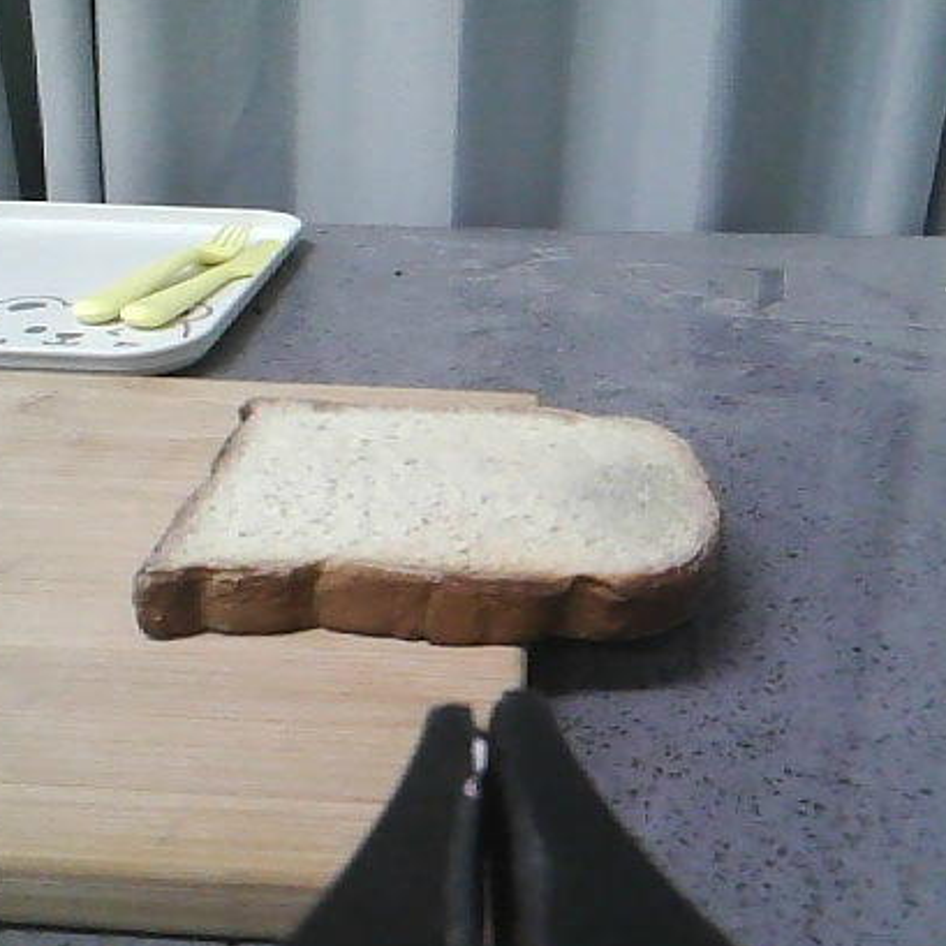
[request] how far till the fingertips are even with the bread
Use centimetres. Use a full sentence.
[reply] The axial distance from the jaws to the bread is 17.1 cm.
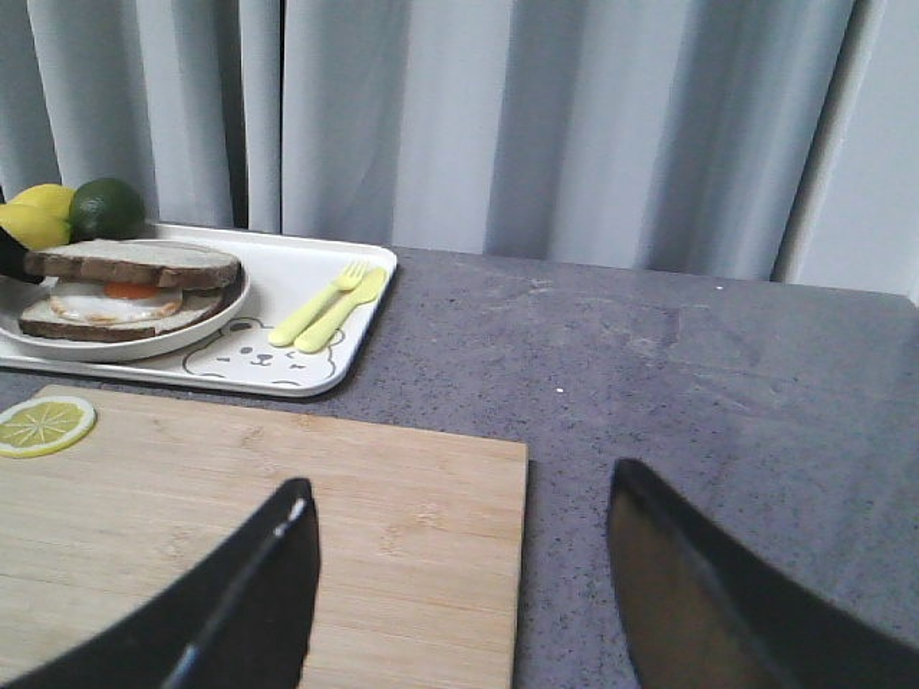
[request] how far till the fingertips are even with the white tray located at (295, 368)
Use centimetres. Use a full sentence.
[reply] The axial distance from the jaws to the white tray located at (295, 368) is 39.7 cm.
